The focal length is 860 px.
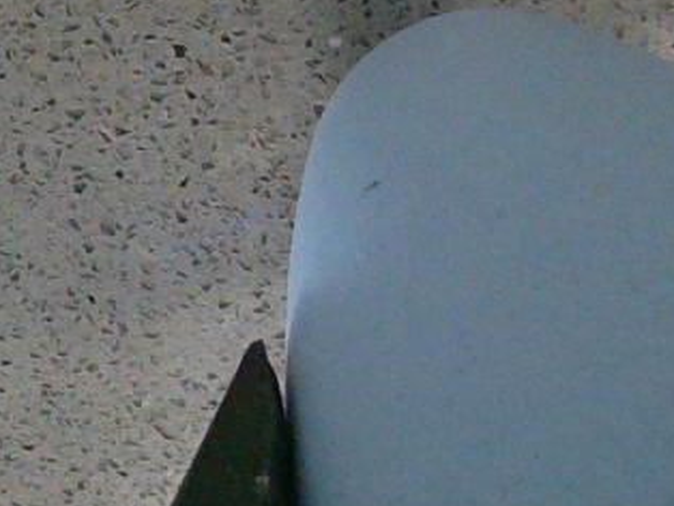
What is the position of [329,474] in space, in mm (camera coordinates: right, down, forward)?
(-1, 19, 75)

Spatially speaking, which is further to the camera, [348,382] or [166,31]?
[166,31]

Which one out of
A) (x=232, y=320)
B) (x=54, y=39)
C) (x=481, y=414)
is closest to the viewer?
(x=481, y=414)

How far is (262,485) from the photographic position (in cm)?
7.5

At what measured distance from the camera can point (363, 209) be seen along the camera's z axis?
0.315 feet

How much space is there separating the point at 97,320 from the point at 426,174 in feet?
0.369

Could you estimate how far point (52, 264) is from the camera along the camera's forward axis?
0.179 metres

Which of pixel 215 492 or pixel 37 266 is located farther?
pixel 37 266

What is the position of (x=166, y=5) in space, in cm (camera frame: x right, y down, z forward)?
(-3.3, -4.9, 16.2)

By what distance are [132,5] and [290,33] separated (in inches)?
1.25

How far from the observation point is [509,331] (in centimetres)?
7.0

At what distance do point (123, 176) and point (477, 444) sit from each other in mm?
126

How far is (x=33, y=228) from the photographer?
6.92 inches

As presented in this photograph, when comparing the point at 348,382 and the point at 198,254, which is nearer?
the point at 348,382

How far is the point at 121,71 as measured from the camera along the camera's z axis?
0.546 feet

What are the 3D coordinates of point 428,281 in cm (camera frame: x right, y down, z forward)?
(0.8, 0.2, 7.9)

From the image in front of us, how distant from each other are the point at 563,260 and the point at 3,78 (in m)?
0.131

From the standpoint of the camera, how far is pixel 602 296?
6.9cm

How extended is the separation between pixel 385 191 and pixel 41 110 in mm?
101

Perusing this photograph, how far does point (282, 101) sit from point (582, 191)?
3.90 inches

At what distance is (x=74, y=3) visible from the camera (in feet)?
0.530

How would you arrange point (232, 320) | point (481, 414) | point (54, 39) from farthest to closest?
1. point (232, 320)
2. point (54, 39)
3. point (481, 414)

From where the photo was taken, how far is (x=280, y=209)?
0.578 feet
